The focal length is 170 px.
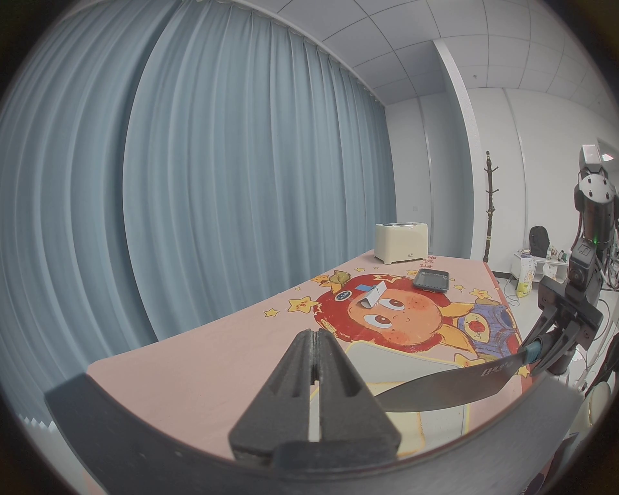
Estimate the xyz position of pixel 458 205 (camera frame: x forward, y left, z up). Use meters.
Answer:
(1.968, -2.230, 0.608)

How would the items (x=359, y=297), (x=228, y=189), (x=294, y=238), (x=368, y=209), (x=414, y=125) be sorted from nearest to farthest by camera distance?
(x=359, y=297)
(x=228, y=189)
(x=294, y=238)
(x=368, y=209)
(x=414, y=125)

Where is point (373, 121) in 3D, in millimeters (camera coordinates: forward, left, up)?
(2003, -929, 1799)

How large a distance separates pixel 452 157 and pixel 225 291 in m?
3.19

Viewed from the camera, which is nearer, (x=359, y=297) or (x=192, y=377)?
(x=192, y=377)

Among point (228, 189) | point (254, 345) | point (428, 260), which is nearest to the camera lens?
point (254, 345)

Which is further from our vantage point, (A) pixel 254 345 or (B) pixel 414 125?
(B) pixel 414 125

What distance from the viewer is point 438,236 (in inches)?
91.01

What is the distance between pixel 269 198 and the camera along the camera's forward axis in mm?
993

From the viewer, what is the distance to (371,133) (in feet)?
6.31

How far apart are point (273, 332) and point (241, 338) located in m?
0.07

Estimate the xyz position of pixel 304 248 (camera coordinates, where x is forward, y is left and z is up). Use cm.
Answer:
(122.2, 3.5, -1.8)

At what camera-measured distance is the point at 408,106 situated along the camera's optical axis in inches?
81.00

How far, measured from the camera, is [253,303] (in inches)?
37.71

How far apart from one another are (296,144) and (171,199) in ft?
2.86

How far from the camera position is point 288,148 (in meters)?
1.06

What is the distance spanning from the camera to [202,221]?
2.470ft

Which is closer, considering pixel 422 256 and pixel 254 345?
pixel 254 345

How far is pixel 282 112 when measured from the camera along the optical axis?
0.99m

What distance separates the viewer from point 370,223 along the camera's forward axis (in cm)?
196.1

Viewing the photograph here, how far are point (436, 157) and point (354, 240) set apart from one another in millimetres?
1998

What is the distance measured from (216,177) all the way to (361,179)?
1.51m

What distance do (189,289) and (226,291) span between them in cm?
19.4
